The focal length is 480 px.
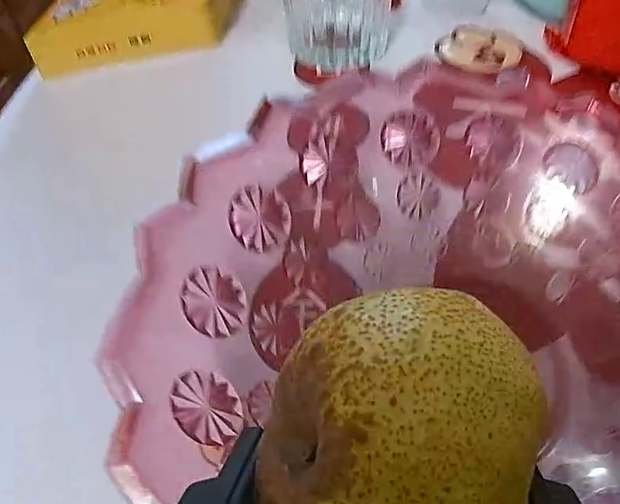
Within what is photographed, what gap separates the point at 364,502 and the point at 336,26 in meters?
0.333

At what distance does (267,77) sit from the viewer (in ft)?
1.104

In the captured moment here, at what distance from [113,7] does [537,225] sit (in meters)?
0.368

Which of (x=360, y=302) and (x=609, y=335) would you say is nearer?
(x=360, y=302)

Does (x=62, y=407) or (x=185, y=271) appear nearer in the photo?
(x=185, y=271)

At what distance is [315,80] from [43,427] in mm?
279

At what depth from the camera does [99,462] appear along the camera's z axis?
198 mm

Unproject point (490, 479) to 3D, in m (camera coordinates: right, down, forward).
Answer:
(0.032, 0.040, 0.074)

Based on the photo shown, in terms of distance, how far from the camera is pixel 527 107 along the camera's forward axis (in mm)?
218

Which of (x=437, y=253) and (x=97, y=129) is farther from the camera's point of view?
(x=97, y=129)

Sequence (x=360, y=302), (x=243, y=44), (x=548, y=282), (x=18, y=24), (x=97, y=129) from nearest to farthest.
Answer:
(x=360, y=302) → (x=548, y=282) → (x=97, y=129) → (x=243, y=44) → (x=18, y=24)

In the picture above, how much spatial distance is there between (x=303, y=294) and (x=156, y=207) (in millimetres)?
118

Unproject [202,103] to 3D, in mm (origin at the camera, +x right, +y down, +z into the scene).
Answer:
(-78, -107, 328)

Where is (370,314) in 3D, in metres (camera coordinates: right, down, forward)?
(0.012, 0.012, 0.092)

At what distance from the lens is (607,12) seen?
0.283 meters

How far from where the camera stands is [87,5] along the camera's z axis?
0.360 meters

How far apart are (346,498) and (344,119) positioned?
0.599 feet

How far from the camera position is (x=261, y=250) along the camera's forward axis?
0.208 m

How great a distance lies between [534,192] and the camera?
224mm

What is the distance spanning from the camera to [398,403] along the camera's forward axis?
0.256ft

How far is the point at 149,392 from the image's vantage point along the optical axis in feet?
0.499

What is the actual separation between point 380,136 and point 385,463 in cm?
18.0

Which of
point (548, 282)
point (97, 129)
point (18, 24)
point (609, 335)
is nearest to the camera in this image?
point (609, 335)
